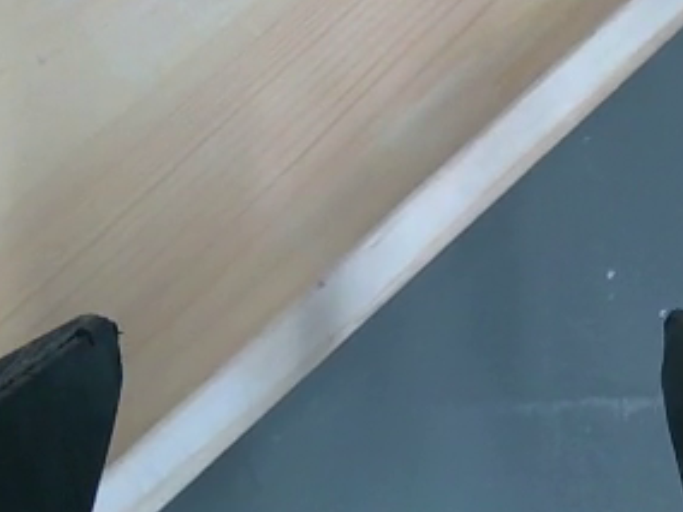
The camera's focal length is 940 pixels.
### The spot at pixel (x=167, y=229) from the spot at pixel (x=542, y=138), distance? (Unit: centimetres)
About 11.6 centimetres.

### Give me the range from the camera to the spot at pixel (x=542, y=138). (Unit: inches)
About 9.9 inches.

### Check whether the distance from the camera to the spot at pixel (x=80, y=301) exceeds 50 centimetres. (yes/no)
No.

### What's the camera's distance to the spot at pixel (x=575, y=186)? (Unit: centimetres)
About 30.5 centimetres.

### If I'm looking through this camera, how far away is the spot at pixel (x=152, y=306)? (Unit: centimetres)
About 28.6 centimetres.

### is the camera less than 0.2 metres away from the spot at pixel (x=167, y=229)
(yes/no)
No.

